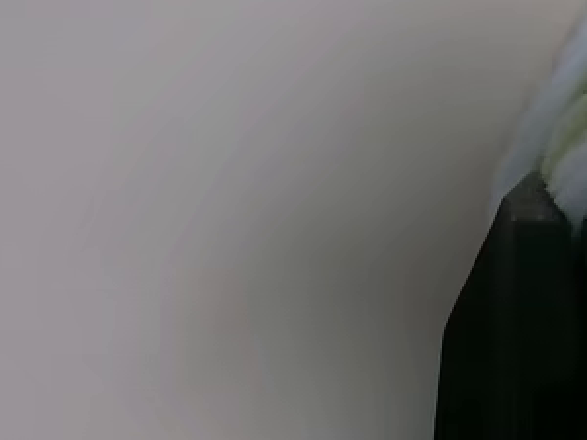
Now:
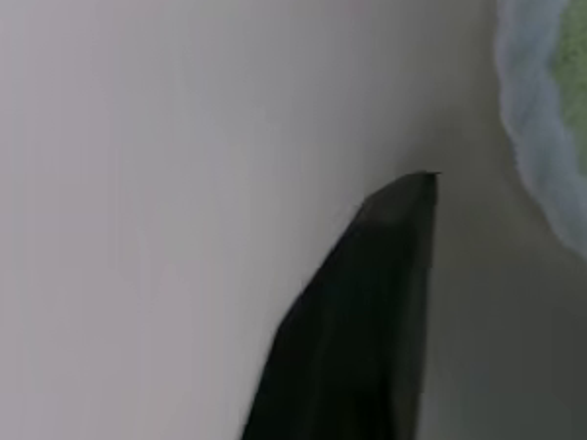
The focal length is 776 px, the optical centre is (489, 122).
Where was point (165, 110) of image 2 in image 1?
[149, 273]
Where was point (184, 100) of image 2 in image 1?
[168, 264]
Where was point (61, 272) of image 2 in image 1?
[25, 435]
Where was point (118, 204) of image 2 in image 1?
[92, 365]
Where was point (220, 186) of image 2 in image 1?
[193, 349]
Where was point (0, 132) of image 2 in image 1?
out of view
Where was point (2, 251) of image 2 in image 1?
out of view
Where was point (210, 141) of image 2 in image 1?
[188, 304]
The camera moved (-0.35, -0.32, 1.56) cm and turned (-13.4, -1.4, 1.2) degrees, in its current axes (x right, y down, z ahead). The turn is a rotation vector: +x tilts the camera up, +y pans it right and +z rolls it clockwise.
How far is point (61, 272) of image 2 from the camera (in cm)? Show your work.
In image 1: (25, 435)
Lens distortion: small
Without the rotation = (25, 435) rotated by (13.4, 1.4, -1.2) degrees = (83, 245)
Shift in y = 245 - 272 = -27 px
Pixels from centre = 245 - 122 = 123 px
Depth = (focal length * move down - pixels from centre * move ahead) / shift = (776 * (-0.32) - 123 * 1.56) / (-27) = (-248.32 - 191.88) / (-27) = -440.2 / (-27) = 16.3 cm
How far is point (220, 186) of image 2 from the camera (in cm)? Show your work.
In image 1: (193, 349)
Lens distortion: small
Without the rotation = (193, 349) rotated by (13.4, 1.4, -1.2) degrees = (229, 166)
Shift in y = 166 - 186 = -20 px
Pixels from centre = 166 - 122 = 44 px
Depth = (focal length * move down - pixels from centre * move ahead) / shift = (776 * (-0.32) - 44 * 1.56) / (-20) = (-248.32 - 68.64) / (-20) = -316.96 / (-20) = 15.8 cm
